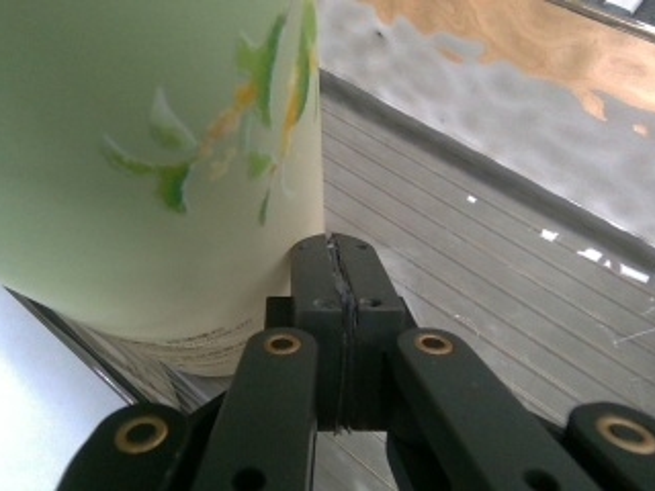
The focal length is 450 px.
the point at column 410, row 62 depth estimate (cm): 18.4
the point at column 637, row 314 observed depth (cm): 17.1
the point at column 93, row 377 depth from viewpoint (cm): 16.1
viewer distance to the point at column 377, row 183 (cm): 19.3
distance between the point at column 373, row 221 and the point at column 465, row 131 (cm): 5.6
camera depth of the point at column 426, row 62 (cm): 17.9
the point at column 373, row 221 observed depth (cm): 18.6
